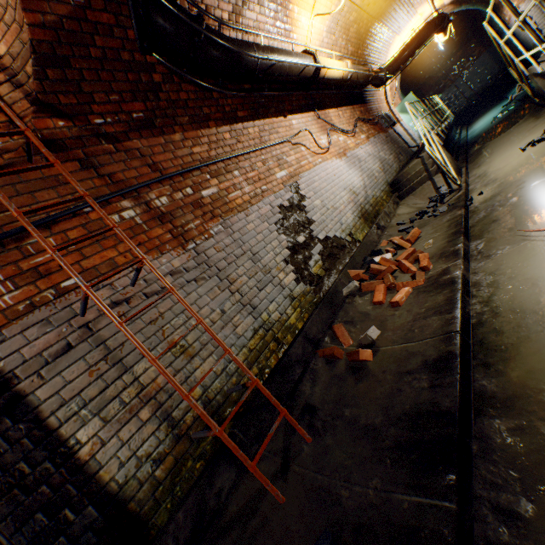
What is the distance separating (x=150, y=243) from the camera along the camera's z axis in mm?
2631

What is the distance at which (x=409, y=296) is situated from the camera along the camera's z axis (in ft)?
10.2

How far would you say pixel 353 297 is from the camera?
3.64 metres

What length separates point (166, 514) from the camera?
1802mm

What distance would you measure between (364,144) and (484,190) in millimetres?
4058

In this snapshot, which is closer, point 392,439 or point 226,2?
point 392,439

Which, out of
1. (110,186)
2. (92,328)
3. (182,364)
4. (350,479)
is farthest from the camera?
(110,186)

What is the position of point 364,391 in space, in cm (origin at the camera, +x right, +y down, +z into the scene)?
(77, 99, 226)

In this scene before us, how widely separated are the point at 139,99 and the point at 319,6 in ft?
16.4

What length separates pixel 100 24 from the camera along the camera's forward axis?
8.52ft

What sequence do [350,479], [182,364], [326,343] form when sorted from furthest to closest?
[326,343] > [182,364] > [350,479]

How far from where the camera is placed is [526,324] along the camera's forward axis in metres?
1.91

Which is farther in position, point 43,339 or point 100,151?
point 100,151

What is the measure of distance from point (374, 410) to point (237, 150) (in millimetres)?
3718

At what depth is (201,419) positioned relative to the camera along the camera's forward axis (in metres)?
2.18

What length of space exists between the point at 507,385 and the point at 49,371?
2907 millimetres

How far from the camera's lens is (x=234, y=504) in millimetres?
1842

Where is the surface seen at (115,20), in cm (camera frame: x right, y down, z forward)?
(-156, -249, 270)

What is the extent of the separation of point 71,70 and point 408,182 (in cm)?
691

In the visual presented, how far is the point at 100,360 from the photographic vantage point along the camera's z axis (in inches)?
78.2

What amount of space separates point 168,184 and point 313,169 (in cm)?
318

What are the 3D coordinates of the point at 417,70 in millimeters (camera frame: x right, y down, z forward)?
(9166, -12768, 17203)

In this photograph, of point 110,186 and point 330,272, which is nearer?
point 110,186
